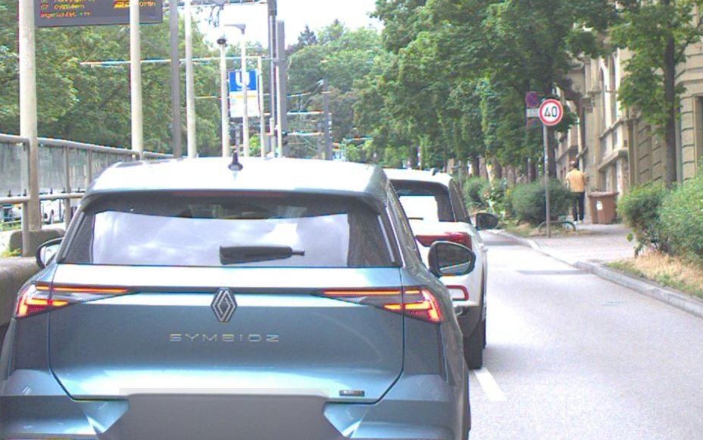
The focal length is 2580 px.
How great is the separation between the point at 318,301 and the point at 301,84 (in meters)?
70.8

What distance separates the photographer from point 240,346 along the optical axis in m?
8.54

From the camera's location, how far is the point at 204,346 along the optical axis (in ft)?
28.3

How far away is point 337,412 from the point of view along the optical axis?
8.60 m

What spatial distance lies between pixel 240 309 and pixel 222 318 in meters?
0.09

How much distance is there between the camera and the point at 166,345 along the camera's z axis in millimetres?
8565

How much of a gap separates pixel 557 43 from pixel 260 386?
54.1m

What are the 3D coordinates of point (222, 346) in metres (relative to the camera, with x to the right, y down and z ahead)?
(-0.43, 0.42, 8.58)

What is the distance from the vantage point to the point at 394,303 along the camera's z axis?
8675 mm

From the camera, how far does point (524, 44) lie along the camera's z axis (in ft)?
207

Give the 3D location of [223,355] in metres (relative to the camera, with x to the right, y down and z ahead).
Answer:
(-0.43, 0.45, 8.57)

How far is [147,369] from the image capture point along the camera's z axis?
8.59 meters

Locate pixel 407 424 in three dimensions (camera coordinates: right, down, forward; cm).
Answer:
(19, 68, 863)

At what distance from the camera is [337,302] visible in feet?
28.3

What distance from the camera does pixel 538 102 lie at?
69542 mm

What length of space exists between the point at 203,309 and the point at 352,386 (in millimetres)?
563
